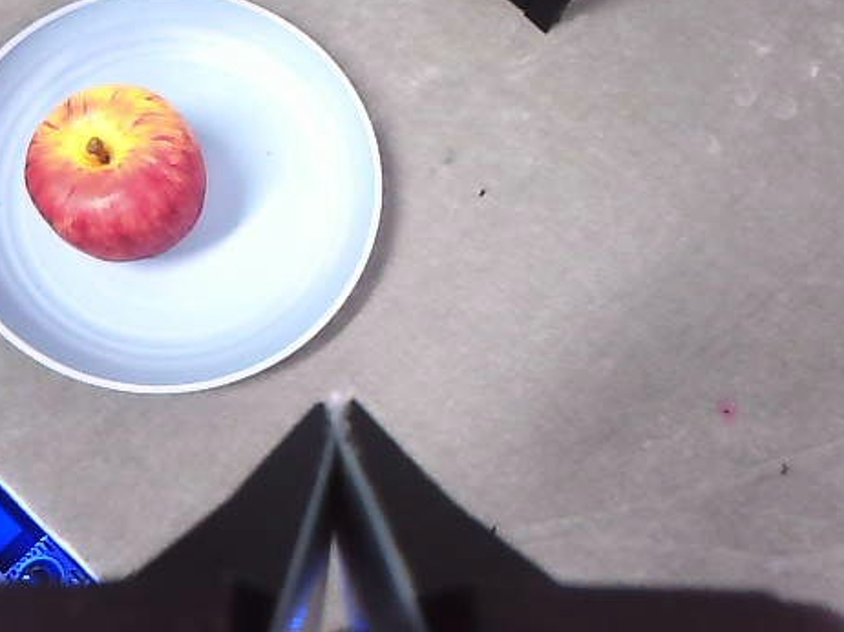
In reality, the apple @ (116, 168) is 7.4cm wide.
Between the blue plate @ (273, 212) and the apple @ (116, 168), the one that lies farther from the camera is the blue plate.
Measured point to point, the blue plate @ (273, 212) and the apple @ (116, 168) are 9.6cm apart.
